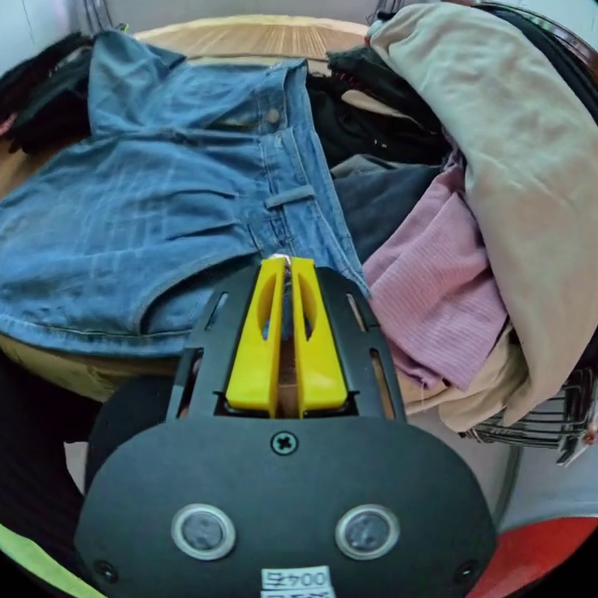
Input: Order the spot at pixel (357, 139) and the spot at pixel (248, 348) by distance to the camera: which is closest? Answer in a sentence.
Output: The spot at pixel (248, 348) is closer to the camera.
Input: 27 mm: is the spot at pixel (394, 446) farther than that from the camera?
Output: Yes
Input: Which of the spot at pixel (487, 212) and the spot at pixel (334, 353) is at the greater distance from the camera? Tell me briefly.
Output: Farther: the spot at pixel (487, 212)
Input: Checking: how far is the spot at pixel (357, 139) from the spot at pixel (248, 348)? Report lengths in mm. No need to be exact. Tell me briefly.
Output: 387 mm
